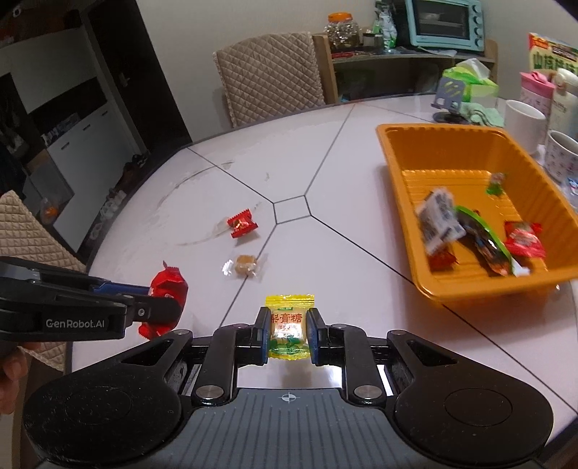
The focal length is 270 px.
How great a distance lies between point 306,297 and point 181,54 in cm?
146.3

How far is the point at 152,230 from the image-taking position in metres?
0.406

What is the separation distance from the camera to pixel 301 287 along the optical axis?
272 millimetres

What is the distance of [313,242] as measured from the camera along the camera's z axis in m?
0.309

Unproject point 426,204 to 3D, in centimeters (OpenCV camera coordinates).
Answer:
(15.2, -5.0, 27.1)

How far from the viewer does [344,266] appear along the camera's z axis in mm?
279

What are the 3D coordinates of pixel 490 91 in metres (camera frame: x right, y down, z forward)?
(0.475, -0.374, 0.421)

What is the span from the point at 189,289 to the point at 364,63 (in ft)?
4.753

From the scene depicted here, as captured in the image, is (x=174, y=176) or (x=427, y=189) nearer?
(x=427, y=189)

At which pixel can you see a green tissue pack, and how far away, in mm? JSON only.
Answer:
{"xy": [469, 80], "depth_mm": 427}

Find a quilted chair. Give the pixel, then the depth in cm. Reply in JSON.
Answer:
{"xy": [271, 75], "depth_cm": 100.0}

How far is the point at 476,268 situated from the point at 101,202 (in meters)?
2.690

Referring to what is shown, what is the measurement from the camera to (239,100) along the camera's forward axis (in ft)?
3.468

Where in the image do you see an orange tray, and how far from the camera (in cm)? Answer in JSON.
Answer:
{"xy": [397, 173], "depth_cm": 25.4}

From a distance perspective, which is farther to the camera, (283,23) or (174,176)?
(283,23)

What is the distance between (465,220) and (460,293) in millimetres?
121

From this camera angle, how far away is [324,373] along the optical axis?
0.209 meters

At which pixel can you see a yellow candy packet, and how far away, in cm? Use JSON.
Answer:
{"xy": [289, 326], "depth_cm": 13.7}

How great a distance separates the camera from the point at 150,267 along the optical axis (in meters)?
0.346

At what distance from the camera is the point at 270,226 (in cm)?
34.4

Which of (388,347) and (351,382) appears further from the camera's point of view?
(388,347)
